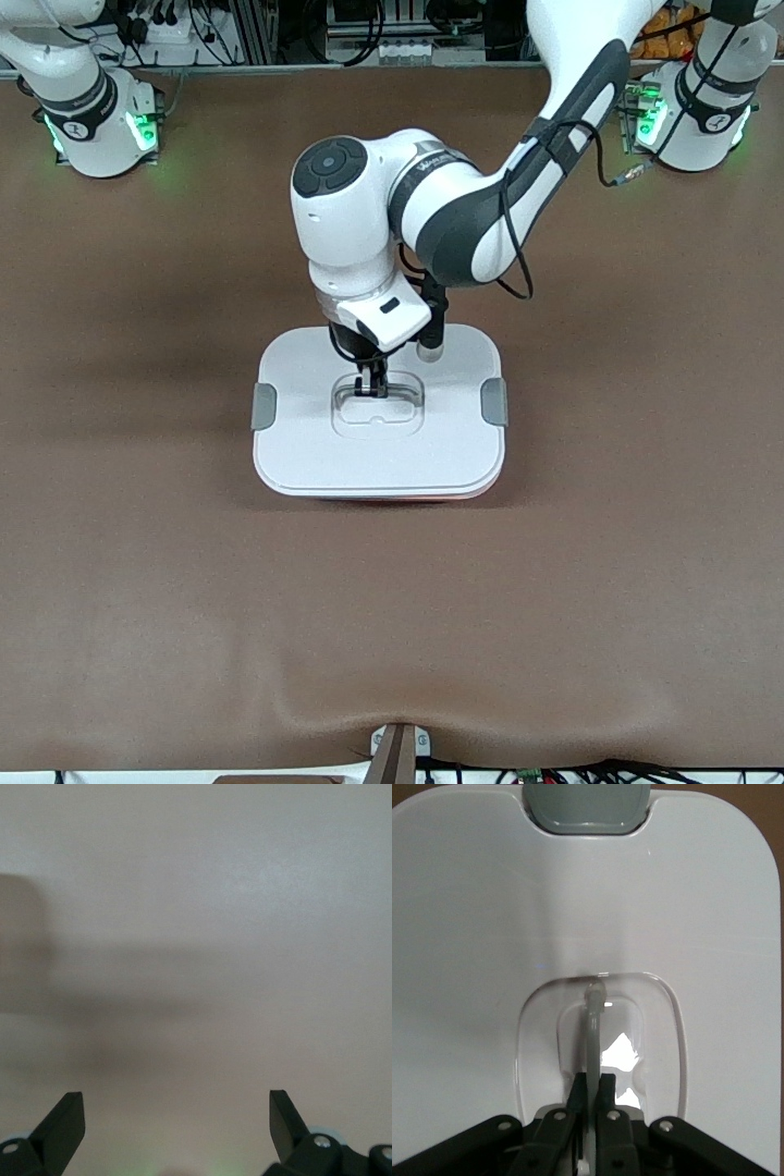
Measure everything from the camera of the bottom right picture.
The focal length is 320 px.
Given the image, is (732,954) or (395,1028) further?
(732,954)

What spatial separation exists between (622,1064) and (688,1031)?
0.147 ft

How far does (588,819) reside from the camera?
6.61 inches

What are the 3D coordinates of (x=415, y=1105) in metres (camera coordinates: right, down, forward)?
(-0.089, 0.065, 0.170)

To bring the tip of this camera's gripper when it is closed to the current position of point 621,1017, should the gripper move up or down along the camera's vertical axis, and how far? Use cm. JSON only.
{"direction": "up", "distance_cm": 4.2}

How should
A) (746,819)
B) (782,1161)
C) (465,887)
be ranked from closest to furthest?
(465,887)
(746,819)
(782,1161)

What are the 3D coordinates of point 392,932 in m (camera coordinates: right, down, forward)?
(-0.096, -0.023, 0.164)

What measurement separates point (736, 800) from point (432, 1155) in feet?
1.390

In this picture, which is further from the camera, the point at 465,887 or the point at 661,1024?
the point at 661,1024

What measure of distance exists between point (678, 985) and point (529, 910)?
0.311 feet

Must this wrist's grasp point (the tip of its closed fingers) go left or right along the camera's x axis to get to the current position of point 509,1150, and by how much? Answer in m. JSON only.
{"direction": "left", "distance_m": 0.030}

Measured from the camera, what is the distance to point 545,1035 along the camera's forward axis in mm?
182

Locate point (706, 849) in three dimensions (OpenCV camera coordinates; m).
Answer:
(0.071, -0.078, 0.183)

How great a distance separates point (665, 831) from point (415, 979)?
0.514 ft

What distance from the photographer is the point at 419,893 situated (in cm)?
16.4

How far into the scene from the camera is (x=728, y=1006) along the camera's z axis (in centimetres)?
19.2

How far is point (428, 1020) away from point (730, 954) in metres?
0.175

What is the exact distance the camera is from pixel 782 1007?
366mm

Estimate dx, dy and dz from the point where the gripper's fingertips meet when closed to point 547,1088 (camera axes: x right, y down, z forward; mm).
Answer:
(-27, -1, 21)

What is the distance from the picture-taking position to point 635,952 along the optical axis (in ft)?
0.590

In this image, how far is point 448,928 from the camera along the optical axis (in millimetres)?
167

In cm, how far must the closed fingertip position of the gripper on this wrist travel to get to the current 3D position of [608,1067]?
2.8

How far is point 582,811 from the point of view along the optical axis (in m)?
0.167

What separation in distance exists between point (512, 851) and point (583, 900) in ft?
0.144

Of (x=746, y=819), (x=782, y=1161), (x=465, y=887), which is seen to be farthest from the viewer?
(x=782, y=1161)

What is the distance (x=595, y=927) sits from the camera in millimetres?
176
